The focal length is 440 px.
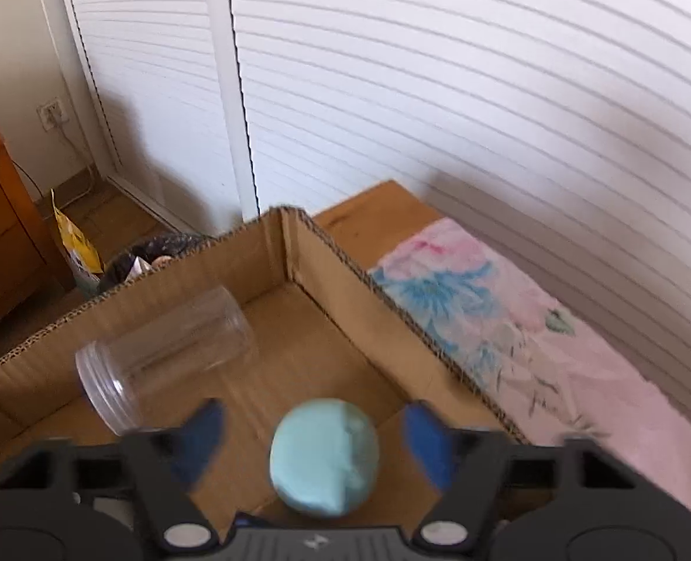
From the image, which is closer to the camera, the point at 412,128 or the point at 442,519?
the point at 442,519

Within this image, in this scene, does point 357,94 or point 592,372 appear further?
point 357,94

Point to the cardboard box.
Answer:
(297, 239)

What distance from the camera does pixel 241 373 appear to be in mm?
242

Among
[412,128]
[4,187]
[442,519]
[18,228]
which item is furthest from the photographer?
[18,228]

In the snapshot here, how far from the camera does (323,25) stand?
41.7 cm

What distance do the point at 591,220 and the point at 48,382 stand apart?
0.44m

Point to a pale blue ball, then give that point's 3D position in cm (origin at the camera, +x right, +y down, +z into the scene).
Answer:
[323,458], at (-0.9, 7.7, 17.6)

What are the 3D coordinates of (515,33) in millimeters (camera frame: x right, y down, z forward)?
(143, -206, 299)

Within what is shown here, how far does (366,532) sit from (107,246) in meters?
1.25

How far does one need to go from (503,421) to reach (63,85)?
4.513 ft

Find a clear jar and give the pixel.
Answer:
(161, 355)

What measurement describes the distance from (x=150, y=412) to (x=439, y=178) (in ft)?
1.21

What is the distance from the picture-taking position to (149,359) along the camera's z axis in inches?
7.91

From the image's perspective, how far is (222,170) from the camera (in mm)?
802

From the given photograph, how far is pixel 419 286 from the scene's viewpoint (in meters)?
0.30

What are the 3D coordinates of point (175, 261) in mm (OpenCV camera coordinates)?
(-89, -11, 215)

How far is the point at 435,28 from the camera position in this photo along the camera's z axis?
344 mm

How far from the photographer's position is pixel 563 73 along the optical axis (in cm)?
29.4

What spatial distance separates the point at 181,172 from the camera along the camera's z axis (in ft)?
3.15
